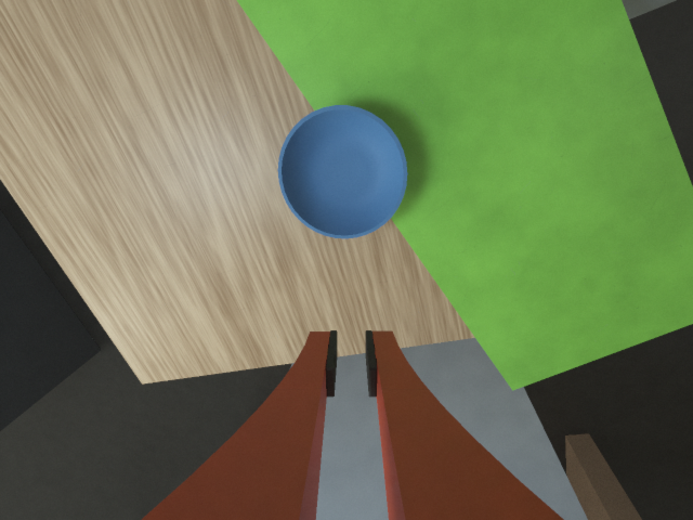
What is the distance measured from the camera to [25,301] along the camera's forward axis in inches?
47.45

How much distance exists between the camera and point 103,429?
1698 mm

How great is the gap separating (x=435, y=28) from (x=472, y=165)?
0.335 feet

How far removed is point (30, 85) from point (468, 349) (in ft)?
2.706

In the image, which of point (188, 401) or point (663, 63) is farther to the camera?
point (188, 401)

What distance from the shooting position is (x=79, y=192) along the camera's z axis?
0.320m

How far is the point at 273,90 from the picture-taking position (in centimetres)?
25.7

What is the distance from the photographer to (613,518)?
1016 millimetres

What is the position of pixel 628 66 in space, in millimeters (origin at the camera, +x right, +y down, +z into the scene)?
(197, -135, 220)

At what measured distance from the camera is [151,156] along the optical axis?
29.4 centimetres

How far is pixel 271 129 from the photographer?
270 millimetres

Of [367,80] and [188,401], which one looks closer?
[367,80]

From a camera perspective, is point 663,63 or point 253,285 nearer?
point 253,285

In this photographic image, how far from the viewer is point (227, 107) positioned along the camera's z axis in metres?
0.268

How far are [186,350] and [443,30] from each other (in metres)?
0.420

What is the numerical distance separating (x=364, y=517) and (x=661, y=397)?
51.43 inches

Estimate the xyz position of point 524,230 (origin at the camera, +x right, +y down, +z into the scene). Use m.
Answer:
(0.156, -0.026, 0.276)
